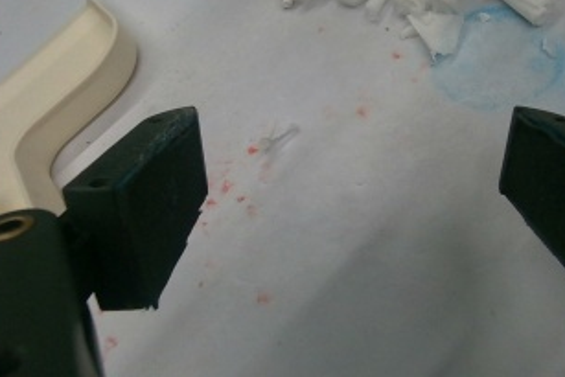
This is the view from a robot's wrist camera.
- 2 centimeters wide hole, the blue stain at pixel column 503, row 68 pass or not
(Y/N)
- N.
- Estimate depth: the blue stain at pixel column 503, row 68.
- Close to 5.7 inches.
